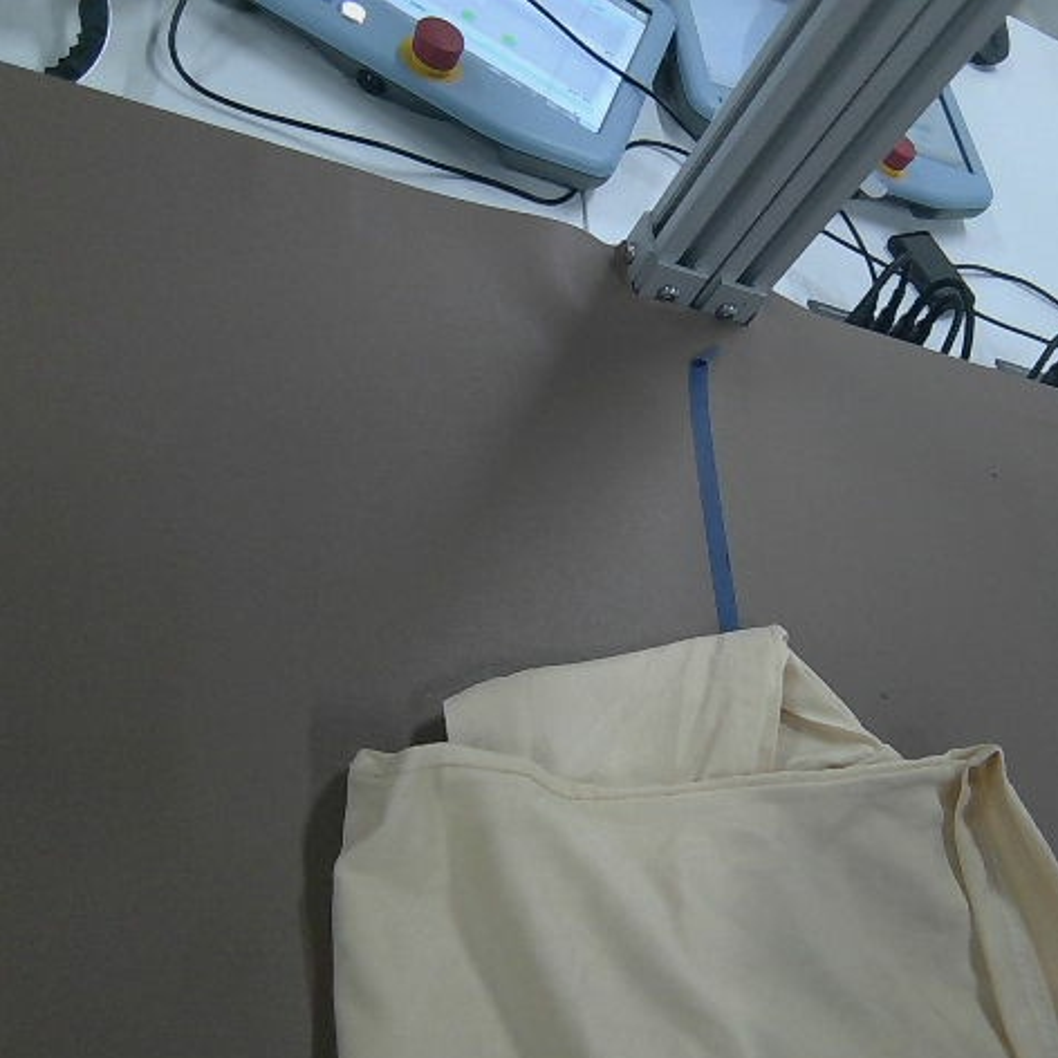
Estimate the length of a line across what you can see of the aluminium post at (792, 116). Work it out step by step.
Real span ≈ 6.5 cm
Endpoints: (744, 75), (866, 178)
Span in pixels = √((866 - 744)² + (178 - 75)²) = 160 px
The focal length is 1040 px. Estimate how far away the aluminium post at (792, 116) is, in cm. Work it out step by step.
Distance = focal length × real span / span in pixels = 1040 × 6.5 / 160 = 42.2 cm
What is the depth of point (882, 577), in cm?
47.5
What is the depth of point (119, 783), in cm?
28.7
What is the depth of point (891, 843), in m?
0.393
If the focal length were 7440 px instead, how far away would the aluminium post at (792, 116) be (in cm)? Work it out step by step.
Distance = focal length × real span / span in pixels = 7440 × 6.5 / 160 = 302.2 cm
